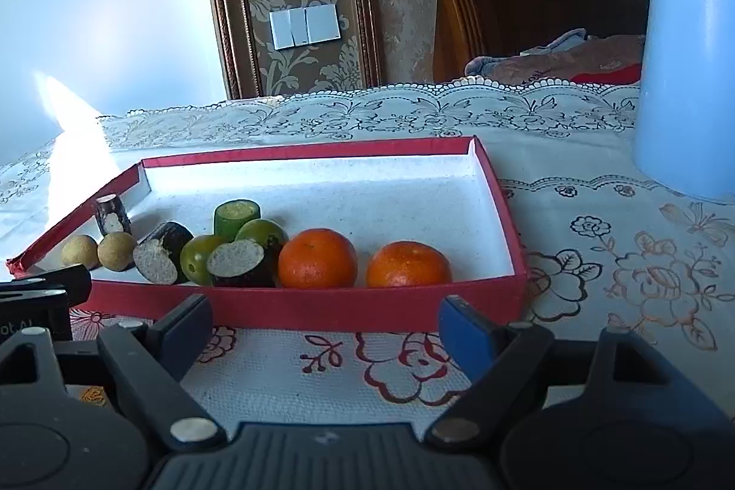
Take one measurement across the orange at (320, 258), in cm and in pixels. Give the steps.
Real size ≈ 4.1 cm
Endpoints: (278, 258), (356, 258)
Apparent size = 356 − 278 = 78 px
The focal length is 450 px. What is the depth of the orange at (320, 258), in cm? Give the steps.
Depth = focal length × real size ÷ apparent size = 450 × 4.1 ÷ 78 = 23.7 cm
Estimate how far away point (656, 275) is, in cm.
20.9
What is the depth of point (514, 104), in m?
0.545
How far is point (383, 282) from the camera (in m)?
0.214
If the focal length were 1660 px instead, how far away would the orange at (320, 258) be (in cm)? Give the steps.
Depth = focal length × real size ÷ apparent size = 1660 × 4.1 ÷ 78 = 87.3 cm
